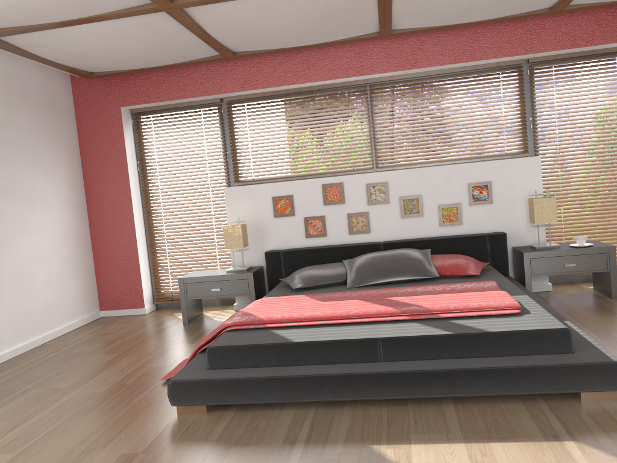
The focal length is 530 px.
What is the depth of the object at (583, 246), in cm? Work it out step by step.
Endpoints: (569, 245), (593, 244)
Actual size ≈ 19.8 cm
Size in pixels = √((593 − 569)² + (245 − 244)²) = 24 px
Distance from the camera = focal length × actual size ÷ size in pixels = 530 × 19.8 ÷ 24 = 437.2 cm
